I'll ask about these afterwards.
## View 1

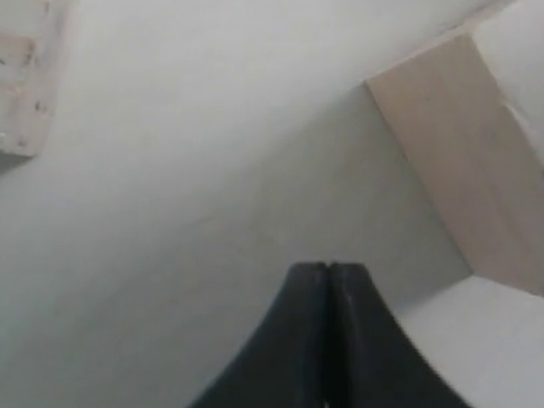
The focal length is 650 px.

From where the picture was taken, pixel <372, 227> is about 22.4 cm away.
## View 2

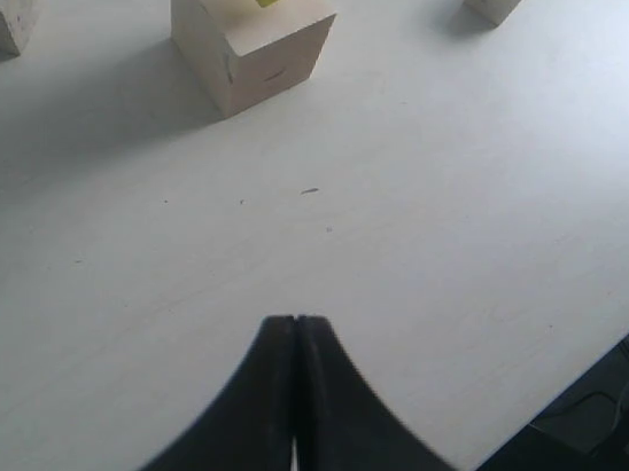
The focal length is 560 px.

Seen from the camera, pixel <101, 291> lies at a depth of 35.9 cm.
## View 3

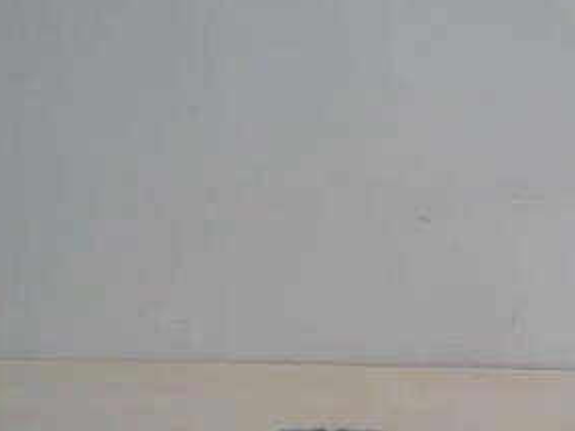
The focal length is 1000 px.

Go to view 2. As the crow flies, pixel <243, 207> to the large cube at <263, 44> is 11.4 cm.
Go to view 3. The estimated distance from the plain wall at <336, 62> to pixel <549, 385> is 29.7 cm.
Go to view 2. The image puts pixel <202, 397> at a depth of 35.5 cm.
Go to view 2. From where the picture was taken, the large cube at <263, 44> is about 34.7 cm away.
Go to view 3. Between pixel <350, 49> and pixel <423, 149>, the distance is 9.0 cm.
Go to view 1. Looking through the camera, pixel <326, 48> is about 21.8 cm away.
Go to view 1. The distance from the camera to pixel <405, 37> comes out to 22.3 cm.
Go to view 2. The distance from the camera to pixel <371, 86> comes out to 45.4 cm.
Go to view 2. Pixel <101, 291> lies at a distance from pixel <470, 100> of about 32.5 cm.
